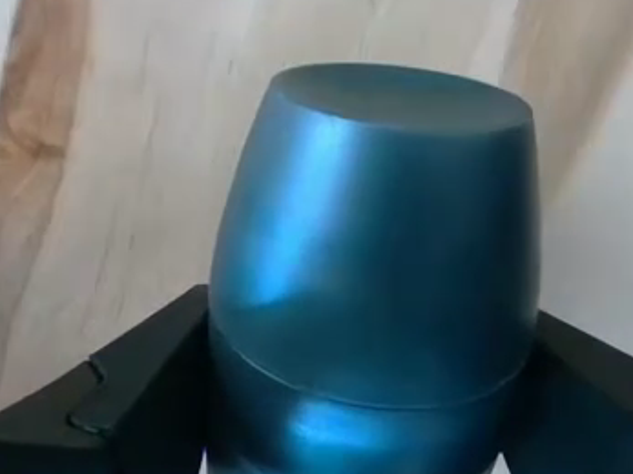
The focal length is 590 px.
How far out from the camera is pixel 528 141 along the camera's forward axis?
2.80 inches

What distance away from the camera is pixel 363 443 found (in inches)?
2.80

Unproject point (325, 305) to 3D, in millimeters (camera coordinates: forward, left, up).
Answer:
(68, -1, -8)

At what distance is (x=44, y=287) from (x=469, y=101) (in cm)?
9.3

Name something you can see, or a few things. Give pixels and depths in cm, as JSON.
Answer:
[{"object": "dark grey bottle", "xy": [374, 214], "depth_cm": 6.4}]

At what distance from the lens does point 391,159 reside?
0.206 feet

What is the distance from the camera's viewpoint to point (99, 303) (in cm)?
12.2

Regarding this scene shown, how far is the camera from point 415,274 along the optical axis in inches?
2.60

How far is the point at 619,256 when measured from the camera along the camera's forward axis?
0.127 m

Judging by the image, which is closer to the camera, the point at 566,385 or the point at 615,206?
the point at 566,385

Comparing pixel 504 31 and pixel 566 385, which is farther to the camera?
pixel 504 31

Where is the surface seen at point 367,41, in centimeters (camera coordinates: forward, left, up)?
(11.5, -1.0, 3.8)

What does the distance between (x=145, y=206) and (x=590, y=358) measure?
0.084 m

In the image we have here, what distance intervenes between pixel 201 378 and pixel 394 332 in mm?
38

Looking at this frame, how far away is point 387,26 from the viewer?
4.50 inches

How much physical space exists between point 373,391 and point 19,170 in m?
0.086

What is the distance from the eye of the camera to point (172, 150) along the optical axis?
0.381ft

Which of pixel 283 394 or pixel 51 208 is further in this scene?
pixel 51 208
